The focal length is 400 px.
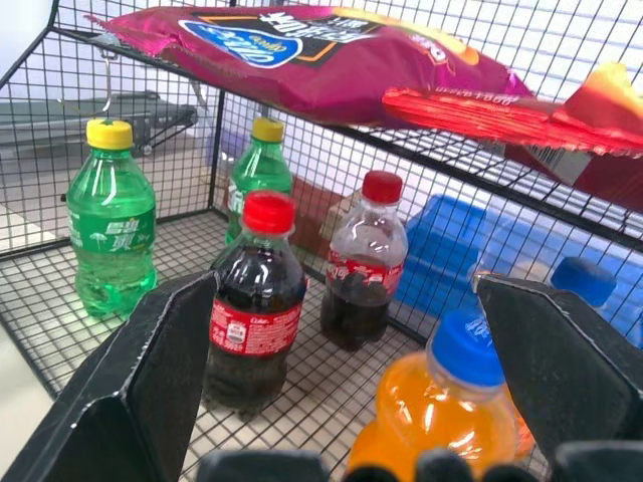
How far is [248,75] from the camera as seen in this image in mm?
145

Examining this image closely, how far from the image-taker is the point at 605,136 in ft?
0.353

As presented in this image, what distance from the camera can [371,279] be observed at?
1.017 ft

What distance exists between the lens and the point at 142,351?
6.2 cm

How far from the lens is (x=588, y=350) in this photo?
0.065 metres

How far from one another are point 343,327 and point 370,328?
24mm

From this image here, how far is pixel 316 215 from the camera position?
458 millimetres

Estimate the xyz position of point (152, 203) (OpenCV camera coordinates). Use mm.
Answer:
(-126, -30, 306)

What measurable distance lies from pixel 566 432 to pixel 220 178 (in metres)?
0.498

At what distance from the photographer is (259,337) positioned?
0.238 m

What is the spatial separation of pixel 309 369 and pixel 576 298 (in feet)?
0.901

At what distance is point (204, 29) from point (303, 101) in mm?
75

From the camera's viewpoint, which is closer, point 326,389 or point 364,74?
point 364,74

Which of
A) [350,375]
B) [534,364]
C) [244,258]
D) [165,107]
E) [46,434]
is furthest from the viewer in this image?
[165,107]

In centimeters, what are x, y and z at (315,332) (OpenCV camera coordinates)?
(0.0, 8.3, 36.7)

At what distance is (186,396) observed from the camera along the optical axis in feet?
0.249

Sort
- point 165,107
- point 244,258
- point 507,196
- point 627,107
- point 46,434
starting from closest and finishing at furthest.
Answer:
point 46,434, point 627,107, point 507,196, point 244,258, point 165,107

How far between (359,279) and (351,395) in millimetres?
92

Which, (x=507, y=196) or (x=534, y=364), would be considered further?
(x=507, y=196)

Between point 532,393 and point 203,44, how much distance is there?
162 millimetres

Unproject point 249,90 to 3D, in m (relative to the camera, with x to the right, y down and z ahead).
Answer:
(-0.024, -0.057, 0.148)

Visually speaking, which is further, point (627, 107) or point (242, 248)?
point (242, 248)

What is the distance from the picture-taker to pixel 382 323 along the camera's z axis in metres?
0.352
